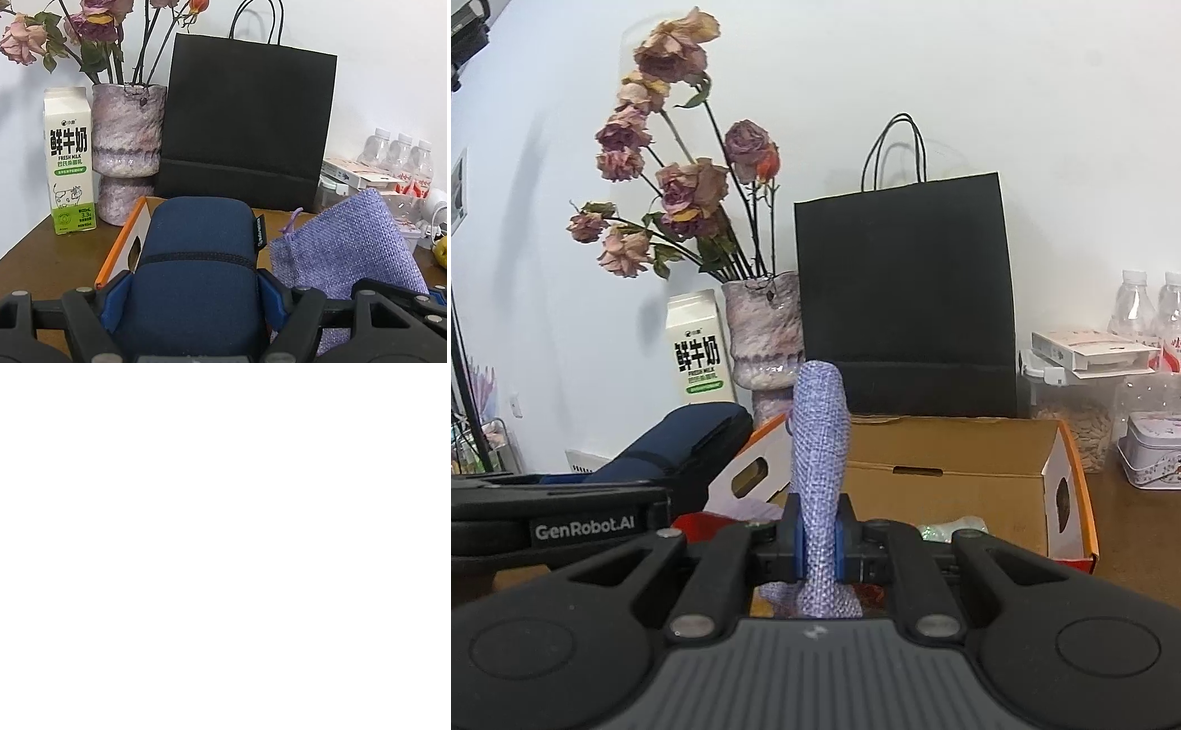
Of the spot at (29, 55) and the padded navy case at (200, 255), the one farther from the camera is the spot at (29, 55).
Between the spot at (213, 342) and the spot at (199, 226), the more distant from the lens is the spot at (199, 226).
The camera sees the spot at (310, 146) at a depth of 44.2 cm.
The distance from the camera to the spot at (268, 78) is 42.3 cm.
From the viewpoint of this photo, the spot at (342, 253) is 16.8 cm away.
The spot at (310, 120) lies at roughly 43.1 cm from the camera.
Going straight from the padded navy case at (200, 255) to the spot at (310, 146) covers 35.2 cm.
